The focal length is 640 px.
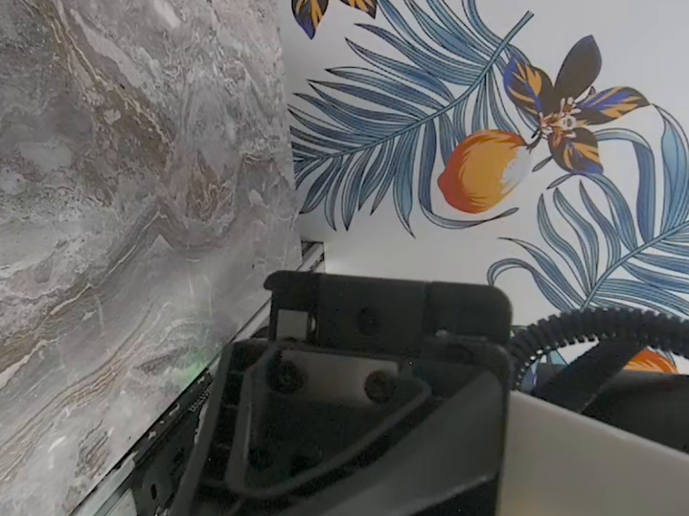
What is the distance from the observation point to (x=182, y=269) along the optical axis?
17.81 inches

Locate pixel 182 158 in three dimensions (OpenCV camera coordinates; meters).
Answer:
(-0.117, -0.065, 0.451)

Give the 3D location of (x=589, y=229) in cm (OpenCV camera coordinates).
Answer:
(22.9, -2.2, 67.0)

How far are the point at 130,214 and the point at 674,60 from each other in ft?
1.564

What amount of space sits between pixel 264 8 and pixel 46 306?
0.357 m

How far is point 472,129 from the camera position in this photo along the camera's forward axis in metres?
0.671

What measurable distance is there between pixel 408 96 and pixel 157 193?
0.335 meters

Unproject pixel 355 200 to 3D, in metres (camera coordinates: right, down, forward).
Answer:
(0.006, -0.057, 0.723)

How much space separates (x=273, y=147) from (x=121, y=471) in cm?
32.2

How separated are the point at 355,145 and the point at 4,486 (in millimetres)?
500

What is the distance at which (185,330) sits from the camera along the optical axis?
18.01 inches

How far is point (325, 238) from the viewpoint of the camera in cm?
74.3

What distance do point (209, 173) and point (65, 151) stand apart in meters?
0.162

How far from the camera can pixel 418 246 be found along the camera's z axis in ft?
2.361

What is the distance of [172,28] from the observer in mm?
436

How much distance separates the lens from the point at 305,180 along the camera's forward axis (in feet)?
2.393

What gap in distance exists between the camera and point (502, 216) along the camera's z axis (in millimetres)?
689

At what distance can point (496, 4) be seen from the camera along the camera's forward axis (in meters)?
0.634
